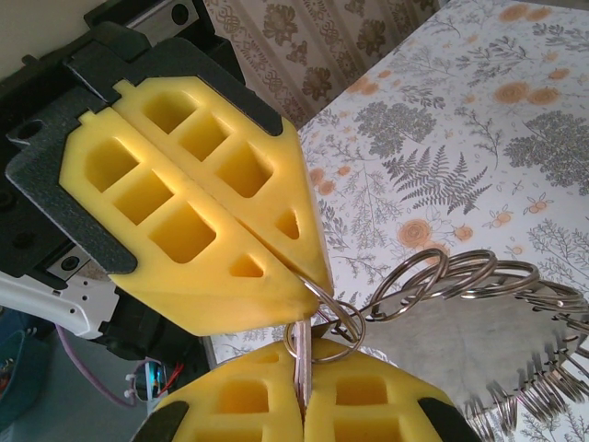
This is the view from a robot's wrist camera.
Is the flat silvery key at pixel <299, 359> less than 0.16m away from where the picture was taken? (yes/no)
yes
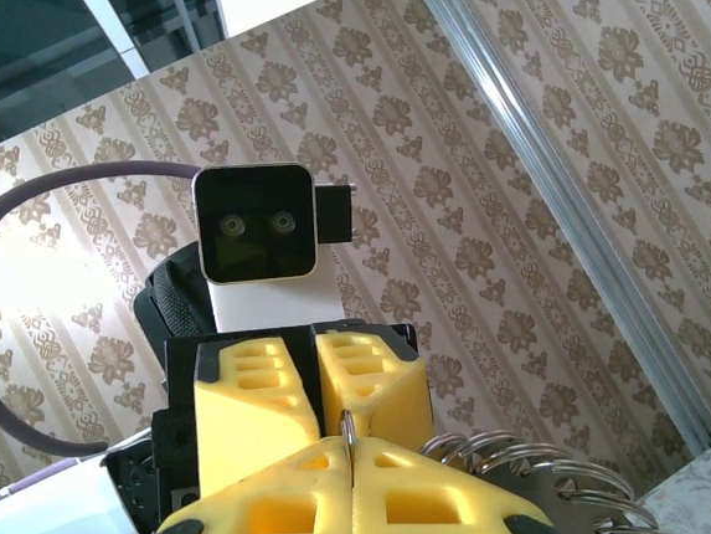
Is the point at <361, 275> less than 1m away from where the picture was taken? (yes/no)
yes
